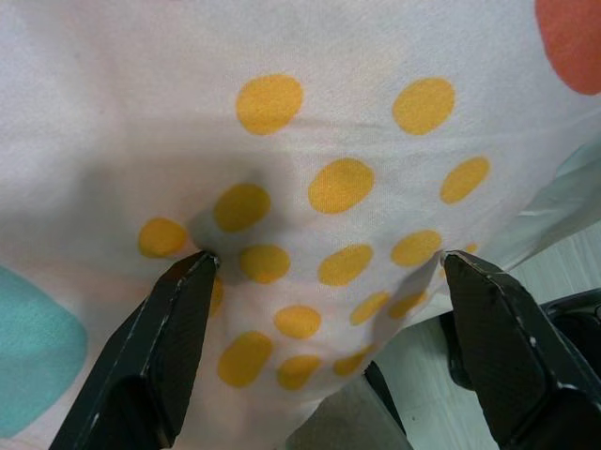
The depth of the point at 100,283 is 4 inches.
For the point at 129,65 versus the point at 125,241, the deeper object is the point at 125,241.
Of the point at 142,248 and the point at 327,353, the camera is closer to the point at 142,248.
